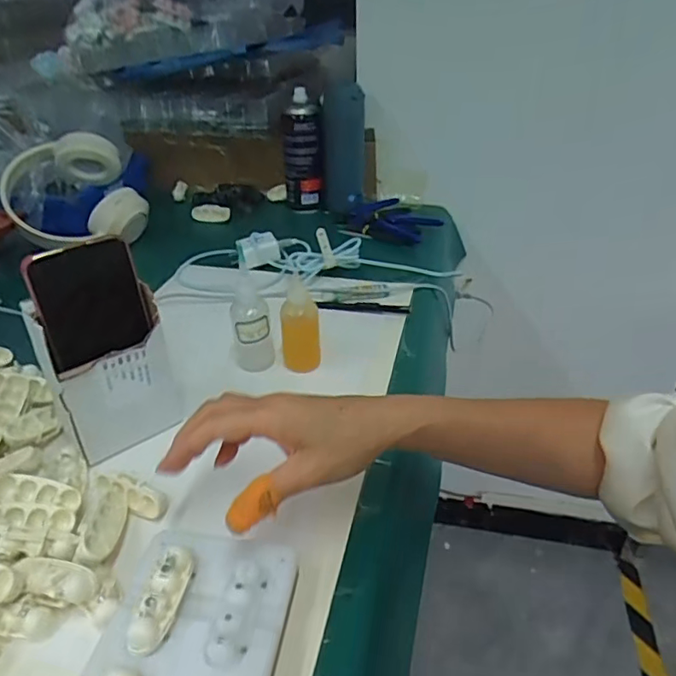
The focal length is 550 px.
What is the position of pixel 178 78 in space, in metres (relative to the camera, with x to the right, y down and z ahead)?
(-0.267, -0.435, 0.928)

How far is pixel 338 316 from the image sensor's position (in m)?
0.658

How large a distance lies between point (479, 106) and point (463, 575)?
0.993m

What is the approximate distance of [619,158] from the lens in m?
0.878

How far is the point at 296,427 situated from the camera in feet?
1.084

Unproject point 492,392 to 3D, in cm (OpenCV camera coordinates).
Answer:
(32.5, 11.4, 116.6)

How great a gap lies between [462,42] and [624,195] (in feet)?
2.060

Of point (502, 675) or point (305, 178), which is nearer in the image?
point (305, 178)

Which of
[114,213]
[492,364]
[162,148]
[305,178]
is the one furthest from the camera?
[492,364]

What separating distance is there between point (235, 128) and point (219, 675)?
794mm

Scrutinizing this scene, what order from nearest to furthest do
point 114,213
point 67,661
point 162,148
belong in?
point 67,661, point 114,213, point 162,148

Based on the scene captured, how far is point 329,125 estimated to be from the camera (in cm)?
86.3

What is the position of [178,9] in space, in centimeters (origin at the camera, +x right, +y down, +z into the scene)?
(-24.9, -51.2, 86.4)

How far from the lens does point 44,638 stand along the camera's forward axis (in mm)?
339

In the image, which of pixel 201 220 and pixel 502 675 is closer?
pixel 201 220

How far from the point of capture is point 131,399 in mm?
457

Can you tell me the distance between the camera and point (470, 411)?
0.375m

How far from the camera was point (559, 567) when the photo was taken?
1.280 metres

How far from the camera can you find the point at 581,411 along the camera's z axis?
40.5 cm

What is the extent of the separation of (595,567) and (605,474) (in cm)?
107.1

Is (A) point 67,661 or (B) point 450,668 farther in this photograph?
(B) point 450,668

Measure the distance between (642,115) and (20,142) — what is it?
94.9 cm

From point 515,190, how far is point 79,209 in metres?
0.700
